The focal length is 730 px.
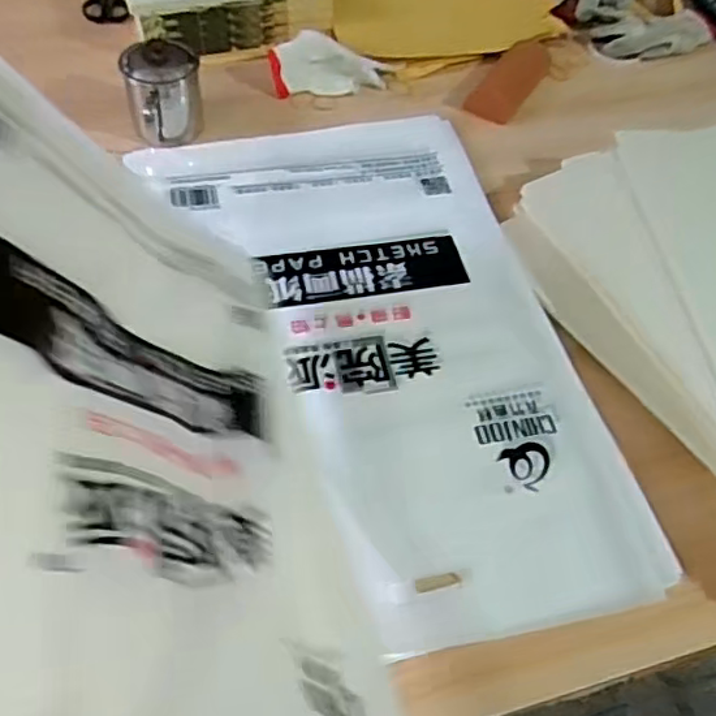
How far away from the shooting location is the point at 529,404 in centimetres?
71.0

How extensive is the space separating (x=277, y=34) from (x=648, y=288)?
0.61 m

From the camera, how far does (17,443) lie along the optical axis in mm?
362

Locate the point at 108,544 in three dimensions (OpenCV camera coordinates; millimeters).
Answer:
(-128, 96, 376)

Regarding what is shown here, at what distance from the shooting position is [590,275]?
78.8cm

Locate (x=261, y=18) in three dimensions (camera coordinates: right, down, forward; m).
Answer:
(-0.131, -0.458, 0.991)

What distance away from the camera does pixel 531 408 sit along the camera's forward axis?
0.71 m

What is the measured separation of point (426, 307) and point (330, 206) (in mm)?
183

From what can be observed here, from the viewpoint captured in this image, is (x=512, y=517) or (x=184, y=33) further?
(x=184, y=33)

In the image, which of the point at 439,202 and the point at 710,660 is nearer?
the point at 439,202

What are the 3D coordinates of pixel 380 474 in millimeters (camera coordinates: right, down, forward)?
(21, 106, 664)

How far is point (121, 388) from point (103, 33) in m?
0.76

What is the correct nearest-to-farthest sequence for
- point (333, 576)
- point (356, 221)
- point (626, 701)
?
1. point (333, 576)
2. point (356, 221)
3. point (626, 701)

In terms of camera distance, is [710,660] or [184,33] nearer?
[184,33]

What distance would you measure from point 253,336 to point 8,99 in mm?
256

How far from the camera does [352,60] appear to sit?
37.74 inches

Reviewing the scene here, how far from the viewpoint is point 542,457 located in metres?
0.68

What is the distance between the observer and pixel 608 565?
620 millimetres

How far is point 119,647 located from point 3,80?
40.0cm

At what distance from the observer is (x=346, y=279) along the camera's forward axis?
0.79 m

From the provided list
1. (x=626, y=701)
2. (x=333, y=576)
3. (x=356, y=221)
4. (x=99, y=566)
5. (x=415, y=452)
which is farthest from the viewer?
(x=626, y=701)

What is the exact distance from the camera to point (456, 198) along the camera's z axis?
86.0 cm

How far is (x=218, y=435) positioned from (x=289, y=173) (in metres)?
0.45
